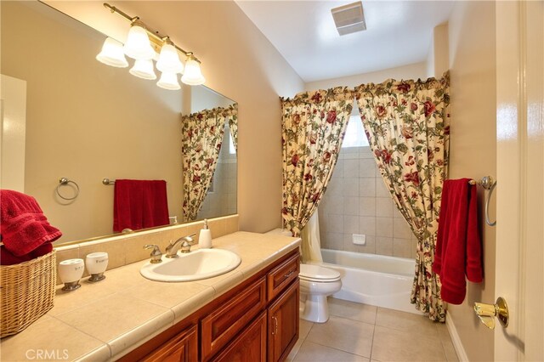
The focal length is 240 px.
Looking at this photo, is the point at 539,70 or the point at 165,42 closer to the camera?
the point at 539,70

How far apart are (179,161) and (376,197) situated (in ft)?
8.61

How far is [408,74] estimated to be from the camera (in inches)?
115

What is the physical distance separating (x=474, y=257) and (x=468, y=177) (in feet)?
1.82

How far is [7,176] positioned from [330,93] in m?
2.43

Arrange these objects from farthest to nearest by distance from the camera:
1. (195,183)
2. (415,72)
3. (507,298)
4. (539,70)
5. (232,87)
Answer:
(415,72) > (232,87) > (195,183) > (507,298) > (539,70)

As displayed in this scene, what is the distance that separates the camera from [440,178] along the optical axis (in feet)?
6.75

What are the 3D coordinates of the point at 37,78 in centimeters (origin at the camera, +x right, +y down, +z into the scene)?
(-86, -38, 87)

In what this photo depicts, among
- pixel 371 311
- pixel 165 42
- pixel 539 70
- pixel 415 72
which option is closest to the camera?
pixel 539 70

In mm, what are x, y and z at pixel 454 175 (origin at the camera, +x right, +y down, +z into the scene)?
(1480, -45, 1916)

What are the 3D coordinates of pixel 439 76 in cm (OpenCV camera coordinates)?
(155, -97, 217)

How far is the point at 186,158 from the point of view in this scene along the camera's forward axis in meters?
1.51

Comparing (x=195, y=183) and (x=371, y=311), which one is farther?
(x=371, y=311)

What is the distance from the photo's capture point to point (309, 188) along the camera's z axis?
2.53m

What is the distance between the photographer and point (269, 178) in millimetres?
2439

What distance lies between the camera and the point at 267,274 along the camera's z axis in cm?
124

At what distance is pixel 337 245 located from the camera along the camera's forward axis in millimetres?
3385

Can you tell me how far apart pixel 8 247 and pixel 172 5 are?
1457 mm

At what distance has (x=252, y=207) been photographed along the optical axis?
83.9 inches

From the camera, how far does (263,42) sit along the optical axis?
2377mm

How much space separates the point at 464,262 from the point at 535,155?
3.78 ft

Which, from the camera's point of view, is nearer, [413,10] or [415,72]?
[413,10]

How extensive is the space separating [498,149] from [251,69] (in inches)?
79.0
